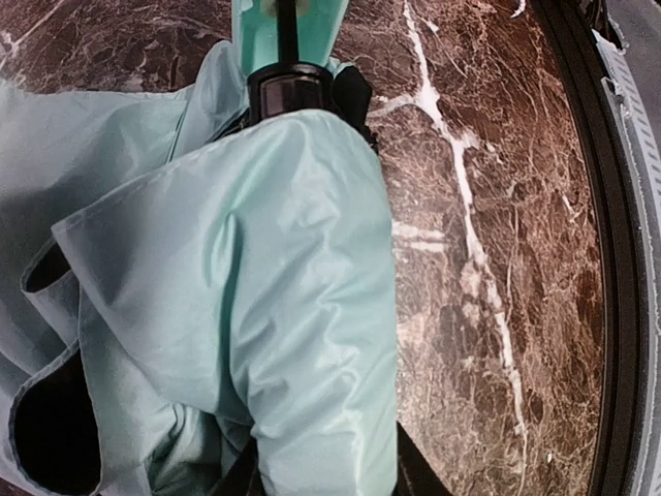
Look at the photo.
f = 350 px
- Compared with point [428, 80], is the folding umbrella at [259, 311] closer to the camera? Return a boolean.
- True
